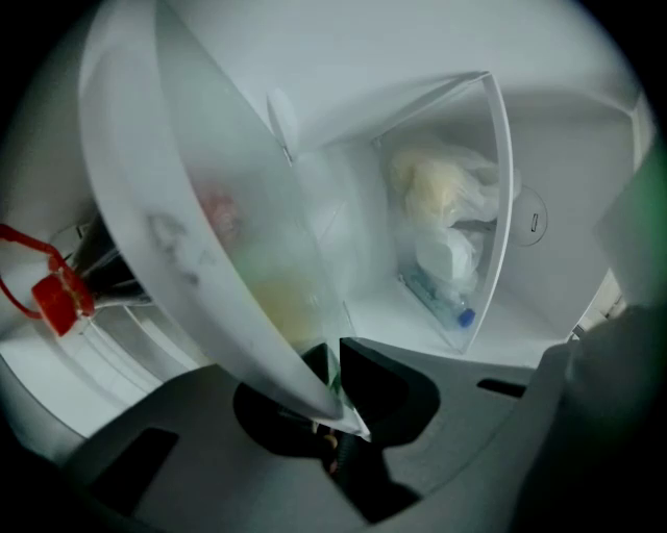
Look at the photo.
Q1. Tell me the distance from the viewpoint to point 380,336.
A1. about 336 mm

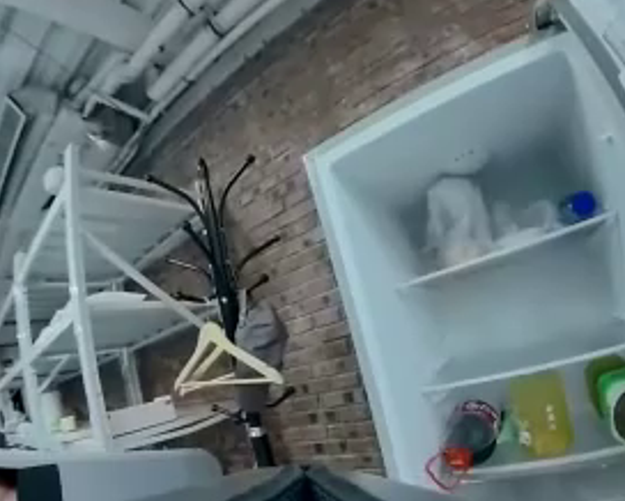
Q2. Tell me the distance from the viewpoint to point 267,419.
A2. about 1323 mm

